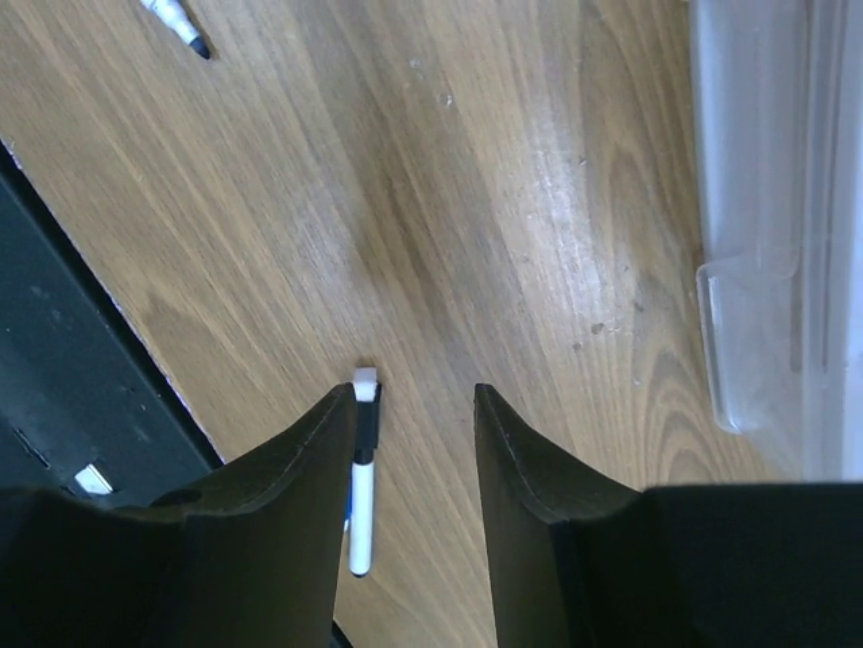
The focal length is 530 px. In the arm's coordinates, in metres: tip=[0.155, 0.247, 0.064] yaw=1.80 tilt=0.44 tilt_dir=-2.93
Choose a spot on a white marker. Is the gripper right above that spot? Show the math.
White marker: pixel (367, 388)
Spot straight below the gripper: (417, 320)
Error right in the image ≈ -0.019 m
Error up in the image ≈ -0.023 m
Image right, in the arm's axes = (cos(yaw), sin(yaw)) = (cos(1.80), sin(1.80)) = (-0.227, 0.974)
Image up, in the arm's axes = (-sin(yaw), cos(yaw)) = (-0.974, -0.227)
Move = error right × image right + error up × image up = -0.019 × (-0.227, 0.974) + (-0.023) × (-0.974, -0.227) = (0.027, -0.013) m
New position = tip + move = (0.155, 0.247) + (0.027, -0.013) = (0.182, 0.234) m
Length of the move = √(0.027² + (-0.013)²) = 0.030 m
Lined up (within 0.02 m)? 0.030 ≥ 0.02, so no
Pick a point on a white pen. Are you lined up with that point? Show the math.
White pen: pixel (186, 30)
Spot straight below the gripper: (417, 320)
Error right in the image ≈ -0.063 m
Error up in the image ≈ 0.095 m
Image right, in the arm's axes = (cos(yaw), sin(yaw)) = (cos(1.80), sin(1.80)) = (-0.227, 0.974)
Image up, in the arm's axes = (-sin(yaw), cos(yaw)) = (-0.974, -0.227)
Move = error right × image right + error up × image up = -0.063 × (-0.227, 0.974) + 0.095 × (-0.974, -0.227) = (-0.078, -0.083) m
New position = tip + move = (0.155, 0.247) + (-0.078, -0.083) = (0.077, 0.164) m
Length of the move = √((-0.078)² + (-0.083)²) = 0.114 m
Lined up (within 0.02 m)? 0.114 ≥ 0.02, so no
